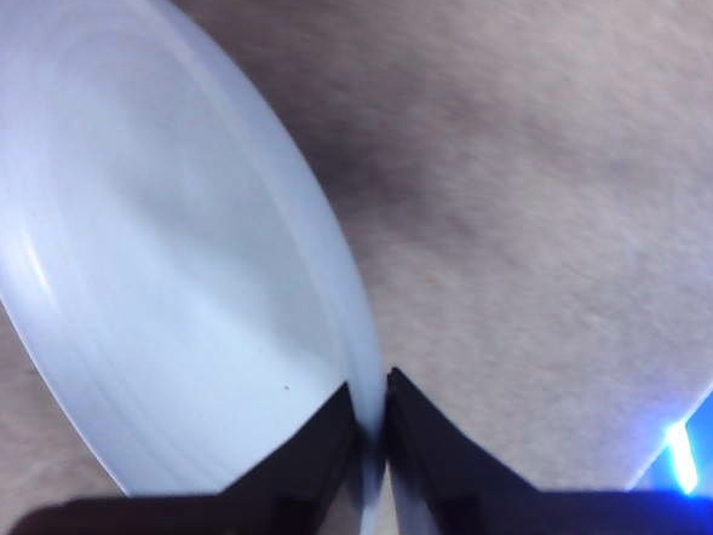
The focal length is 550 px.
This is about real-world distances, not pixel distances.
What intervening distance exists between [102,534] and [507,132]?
0.547ft

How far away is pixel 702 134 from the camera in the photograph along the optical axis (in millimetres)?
169

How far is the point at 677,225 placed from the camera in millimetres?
176

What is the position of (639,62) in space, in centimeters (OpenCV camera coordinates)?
(8.8, -6.4, 17.0)

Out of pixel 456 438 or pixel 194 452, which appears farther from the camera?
pixel 194 452

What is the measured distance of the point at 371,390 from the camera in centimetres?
11.1

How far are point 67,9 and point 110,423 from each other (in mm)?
144

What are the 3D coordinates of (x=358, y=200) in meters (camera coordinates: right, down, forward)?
(0.001, -0.025, 0.206)

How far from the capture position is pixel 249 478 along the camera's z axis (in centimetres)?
8.4

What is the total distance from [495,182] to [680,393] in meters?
0.10

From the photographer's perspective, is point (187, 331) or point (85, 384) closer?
point (187, 331)

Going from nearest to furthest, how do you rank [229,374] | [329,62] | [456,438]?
[456,438], [229,374], [329,62]

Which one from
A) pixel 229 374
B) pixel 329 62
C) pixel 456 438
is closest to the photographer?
pixel 456 438

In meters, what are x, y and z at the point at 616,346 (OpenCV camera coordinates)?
(0.091, 0.028, 0.190)

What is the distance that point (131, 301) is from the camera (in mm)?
192

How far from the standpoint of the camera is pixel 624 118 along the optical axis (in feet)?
0.57

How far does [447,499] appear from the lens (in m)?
0.07

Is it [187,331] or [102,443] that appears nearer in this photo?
[187,331]

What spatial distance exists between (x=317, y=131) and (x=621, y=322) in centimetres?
12.8

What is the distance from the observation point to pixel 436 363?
0.21 m

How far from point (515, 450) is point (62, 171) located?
0.19 m

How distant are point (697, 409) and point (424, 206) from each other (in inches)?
4.67

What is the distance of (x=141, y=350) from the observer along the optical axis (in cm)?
19.8
